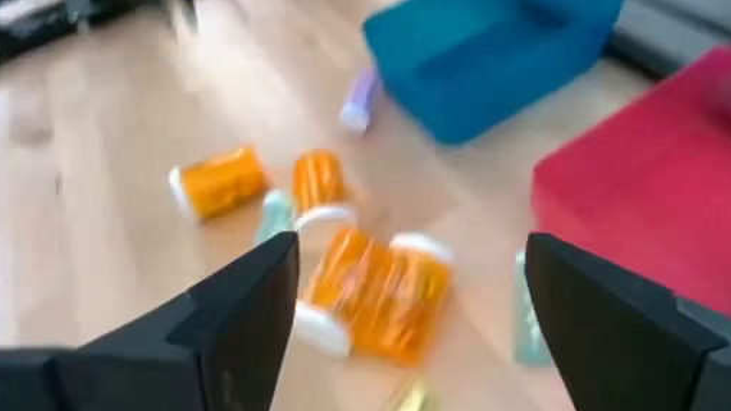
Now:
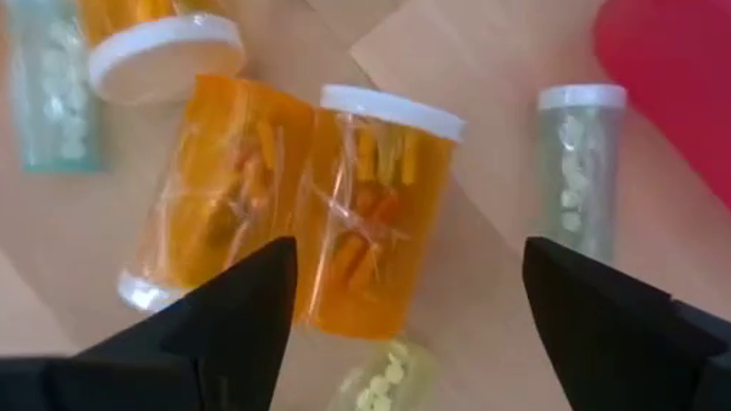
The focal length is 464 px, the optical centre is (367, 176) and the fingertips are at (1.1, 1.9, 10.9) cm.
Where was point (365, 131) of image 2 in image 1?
[403, 254]
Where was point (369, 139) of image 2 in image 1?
[404, 257]
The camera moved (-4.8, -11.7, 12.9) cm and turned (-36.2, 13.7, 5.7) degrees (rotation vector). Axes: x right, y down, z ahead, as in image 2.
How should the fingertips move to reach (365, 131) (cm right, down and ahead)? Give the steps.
Same point in image 1: (403, 254)
Lens distortion: small
Without the rotation = (403, 254) rotated by (36.2, -13.7, -5.7) degrees = (277, -57)
Parallax in y = -57 - 131 = -188 px
Pixels from centre = -57 - 176 = -233 px
Depth = (focal length × move down - pixels from centre × move ahead) / parallax = (464 × (-11.7) - (-233) × 12.9) / (-188) = (-5428.8 - (-3005.7)) / (-188) = -2423.1 / (-188) = 12.9 cm
Right of the camera = (x - centre x) × depth / focal length = (365 - 367) × 12.9 / 464 = -0.1 cm
Down from the camera = (y - centre y) × depth / focal length = (131 - 176) × 12.9 / 464 = -1.3 cm
Offset = (right, down, depth) - fingertips = (-0.1, -1.3, 12.9) - (1.1, 1.9, 10.9) = (-1.2, -3.2, 2.0) cm
Between the fingers? no
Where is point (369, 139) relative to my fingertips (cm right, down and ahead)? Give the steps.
Same point in image 1: (404, 257)
Lens distortion: small
Without the rotation = (404, 257) rotated by (36.2, -13.7, -5.7) degrees = (279, -54)
Parallax in y = -54 - 139 = -193 px
Pixels from centre = -54 - 176 = -230 px
Depth = (focal length × move down - pixels from centre × move ahead) / parallax = (464 × (-11.7) - (-230) × 12.9) / (-193) = (-5428.8 - (-2967)) / (-193) = -2461.8 / (-193) = 12.8 cm
Right of the camera = (x - centre x) × depth / focal length = (369 - 367) × 12.8 / 464 = 0.1 cm
Down from the camera = (y - centre y) × depth / focal length = (139 - 176) × 12.8 / 464 = -1.0 cm
Offset = (right, down, depth) - fingertips = (0.1, -1.0, 12.8) - (1.1, 1.9, 10.9) = (-1.0, -2.9, 1.9) cm
Between the fingers? no
